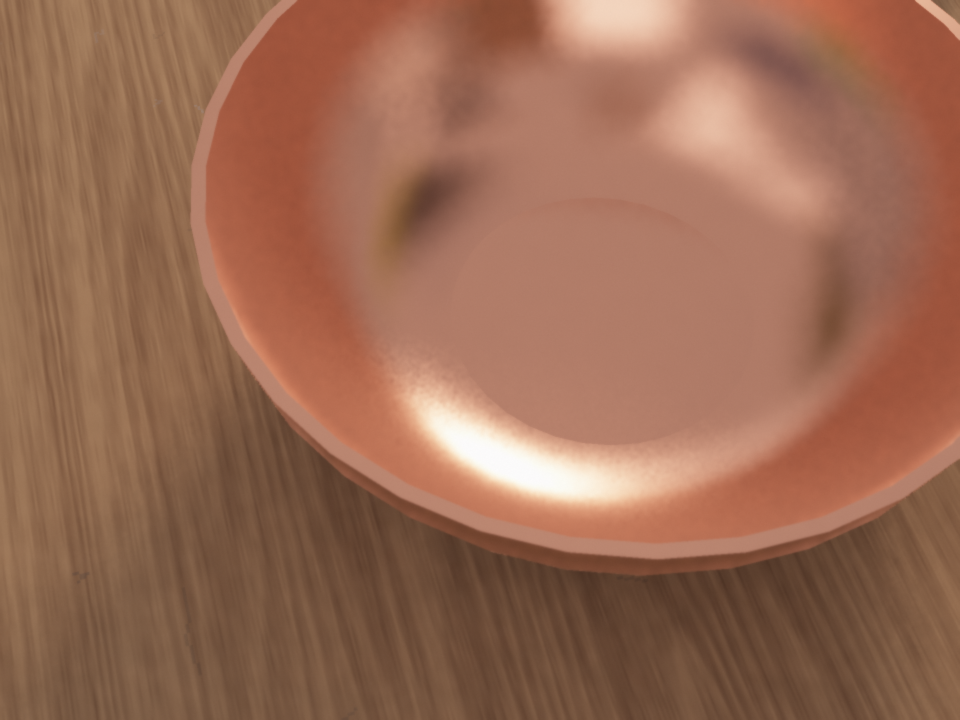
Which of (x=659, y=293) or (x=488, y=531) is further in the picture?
(x=659, y=293)

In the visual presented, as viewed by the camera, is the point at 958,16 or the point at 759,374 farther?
the point at 958,16

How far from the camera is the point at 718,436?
324 mm

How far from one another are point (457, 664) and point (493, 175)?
5.07 inches

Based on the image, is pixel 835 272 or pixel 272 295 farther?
pixel 835 272

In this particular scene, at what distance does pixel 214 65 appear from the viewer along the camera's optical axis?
393mm

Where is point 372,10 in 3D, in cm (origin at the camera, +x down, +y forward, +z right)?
(-8.4, 34.5, -2.6)

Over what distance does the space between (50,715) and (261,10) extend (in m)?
0.207

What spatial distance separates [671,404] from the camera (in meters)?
0.330

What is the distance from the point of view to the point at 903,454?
0.954 feet

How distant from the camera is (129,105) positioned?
1.260 ft

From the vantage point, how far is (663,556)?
0.250 m

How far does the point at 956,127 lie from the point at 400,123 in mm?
132

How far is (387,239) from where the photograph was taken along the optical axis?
348mm

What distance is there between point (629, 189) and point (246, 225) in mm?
103

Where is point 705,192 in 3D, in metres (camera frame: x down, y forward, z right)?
(-0.042, 0.363, 0.057)

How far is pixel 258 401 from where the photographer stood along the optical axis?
333mm
